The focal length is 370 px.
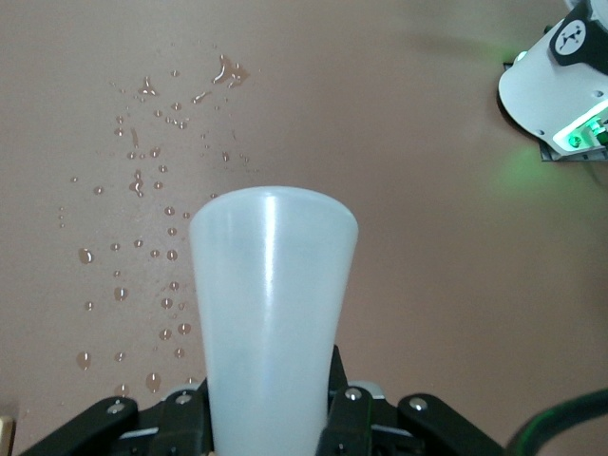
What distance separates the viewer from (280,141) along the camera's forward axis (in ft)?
1.473

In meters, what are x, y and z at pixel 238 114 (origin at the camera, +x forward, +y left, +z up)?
(0.452, 0.083, 0.142)

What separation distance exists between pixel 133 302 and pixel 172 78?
0.279 metres

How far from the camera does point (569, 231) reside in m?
0.479

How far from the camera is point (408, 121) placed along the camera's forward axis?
502 millimetres

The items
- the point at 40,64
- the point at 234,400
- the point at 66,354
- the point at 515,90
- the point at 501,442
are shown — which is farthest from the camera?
the point at 515,90

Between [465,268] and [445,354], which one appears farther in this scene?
[465,268]

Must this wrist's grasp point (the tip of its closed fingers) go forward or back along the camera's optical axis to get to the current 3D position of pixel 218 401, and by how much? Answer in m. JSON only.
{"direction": "back", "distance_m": 0.045}

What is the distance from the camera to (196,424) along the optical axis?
0.324 feet

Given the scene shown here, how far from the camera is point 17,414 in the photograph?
0.968ft

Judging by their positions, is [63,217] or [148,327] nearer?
[148,327]

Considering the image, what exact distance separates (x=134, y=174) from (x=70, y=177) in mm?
62

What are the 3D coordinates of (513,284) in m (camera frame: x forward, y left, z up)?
(0.431, -0.244, -0.065)

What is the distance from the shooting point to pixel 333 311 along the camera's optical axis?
0.384 ft

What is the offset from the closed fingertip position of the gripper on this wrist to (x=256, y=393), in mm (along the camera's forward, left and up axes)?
(-58, 3, 12)

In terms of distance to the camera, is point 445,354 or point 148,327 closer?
point 148,327

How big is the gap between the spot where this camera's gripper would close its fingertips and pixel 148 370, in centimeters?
21.7

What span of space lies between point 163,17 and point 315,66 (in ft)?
0.705

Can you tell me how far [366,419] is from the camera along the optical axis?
0.100 m

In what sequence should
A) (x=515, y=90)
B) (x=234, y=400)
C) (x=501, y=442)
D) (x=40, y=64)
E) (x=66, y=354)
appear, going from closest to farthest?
(x=234, y=400), (x=66, y=354), (x=501, y=442), (x=40, y=64), (x=515, y=90)

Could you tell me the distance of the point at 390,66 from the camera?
0.537 metres

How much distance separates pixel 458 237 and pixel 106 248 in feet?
1.276

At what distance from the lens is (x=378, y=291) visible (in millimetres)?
396

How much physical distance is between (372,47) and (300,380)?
1.800ft

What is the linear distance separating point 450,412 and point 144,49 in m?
0.519

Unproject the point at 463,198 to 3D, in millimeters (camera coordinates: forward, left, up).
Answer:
(467, -200, 40)

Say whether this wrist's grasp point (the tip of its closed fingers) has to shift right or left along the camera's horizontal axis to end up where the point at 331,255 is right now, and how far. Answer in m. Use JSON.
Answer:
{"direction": "right", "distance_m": 0.019}
